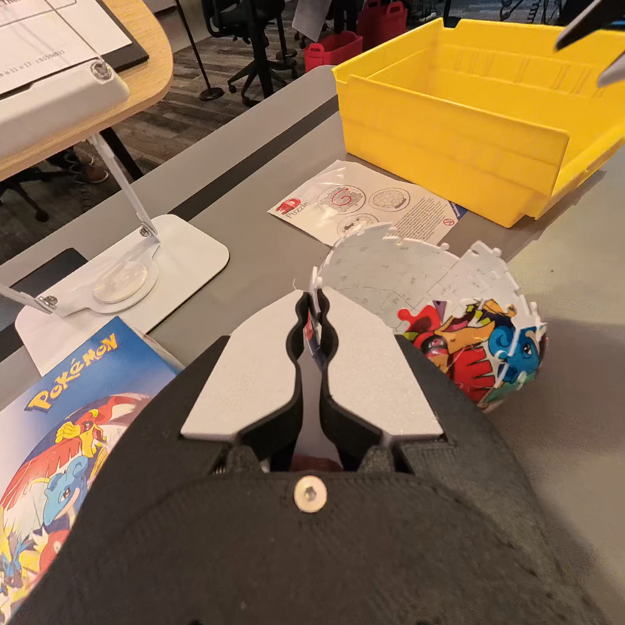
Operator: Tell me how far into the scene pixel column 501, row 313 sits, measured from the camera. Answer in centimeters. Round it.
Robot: 11 centimeters or so.
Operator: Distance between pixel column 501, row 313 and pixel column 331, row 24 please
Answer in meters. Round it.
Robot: Looks like 4.39 meters.
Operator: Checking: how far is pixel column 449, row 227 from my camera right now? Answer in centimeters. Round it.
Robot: Depth: 30 centimeters.
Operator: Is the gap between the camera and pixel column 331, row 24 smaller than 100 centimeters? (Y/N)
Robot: N
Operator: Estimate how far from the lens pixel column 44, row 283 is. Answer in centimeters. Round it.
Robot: It's about 34 centimeters away.
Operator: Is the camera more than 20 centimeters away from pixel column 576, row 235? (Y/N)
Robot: Y
